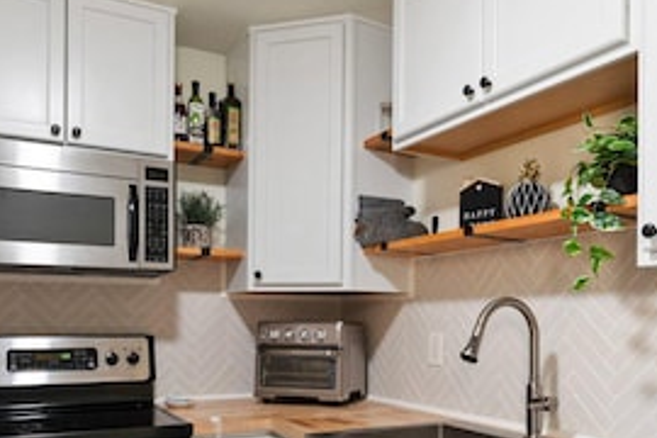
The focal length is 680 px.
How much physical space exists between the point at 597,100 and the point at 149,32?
1.57 metres

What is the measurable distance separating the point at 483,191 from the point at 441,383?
76cm

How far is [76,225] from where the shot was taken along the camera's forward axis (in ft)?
7.59

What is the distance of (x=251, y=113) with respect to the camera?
2.70 meters

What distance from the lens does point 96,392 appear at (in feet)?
8.27

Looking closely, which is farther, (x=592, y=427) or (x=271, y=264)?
(x=271, y=264)

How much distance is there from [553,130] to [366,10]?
92cm

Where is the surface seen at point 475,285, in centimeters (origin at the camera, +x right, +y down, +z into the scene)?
(51, 24, 234)

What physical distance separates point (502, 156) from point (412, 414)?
96cm

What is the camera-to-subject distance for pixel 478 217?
2.08 m

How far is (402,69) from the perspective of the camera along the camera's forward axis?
228cm

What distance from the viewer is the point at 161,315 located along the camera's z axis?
277 centimetres

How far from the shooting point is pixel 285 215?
2.61m

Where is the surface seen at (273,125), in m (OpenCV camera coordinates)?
(-0.20, -0.34, 2.68)

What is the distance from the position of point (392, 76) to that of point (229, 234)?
0.95 m

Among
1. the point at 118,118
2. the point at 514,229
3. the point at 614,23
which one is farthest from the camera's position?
the point at 118,118

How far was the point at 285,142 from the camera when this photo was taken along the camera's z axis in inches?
105

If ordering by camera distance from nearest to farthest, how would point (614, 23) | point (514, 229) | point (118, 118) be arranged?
point (614, 23), point (514, 229), point (118, 118)

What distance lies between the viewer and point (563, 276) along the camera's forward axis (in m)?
1.99

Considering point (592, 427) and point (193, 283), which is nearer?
point (592, 427)

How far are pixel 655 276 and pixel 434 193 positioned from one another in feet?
3.42

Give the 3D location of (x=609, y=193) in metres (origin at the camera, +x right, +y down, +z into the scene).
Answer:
(0.66, -0.05, 1.60)

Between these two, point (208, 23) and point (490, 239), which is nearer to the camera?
point (490, 239)
